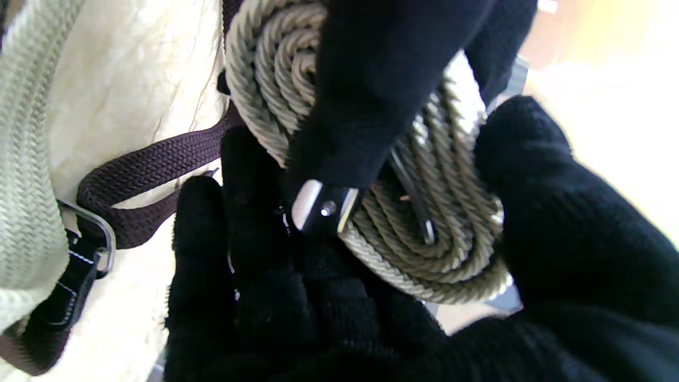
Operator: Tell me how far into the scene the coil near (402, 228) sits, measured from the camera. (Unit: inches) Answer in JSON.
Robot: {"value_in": 4}
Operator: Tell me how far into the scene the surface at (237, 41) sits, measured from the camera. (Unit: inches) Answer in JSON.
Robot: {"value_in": 3}
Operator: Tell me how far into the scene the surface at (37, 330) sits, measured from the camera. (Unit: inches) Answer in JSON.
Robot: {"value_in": 6}
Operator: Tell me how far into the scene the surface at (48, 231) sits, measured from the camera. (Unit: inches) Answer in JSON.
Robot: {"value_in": 6}
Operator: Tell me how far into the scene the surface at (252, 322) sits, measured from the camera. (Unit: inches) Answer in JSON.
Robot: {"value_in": 3}
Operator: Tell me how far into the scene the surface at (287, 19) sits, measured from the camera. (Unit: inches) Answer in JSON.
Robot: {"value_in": 3}
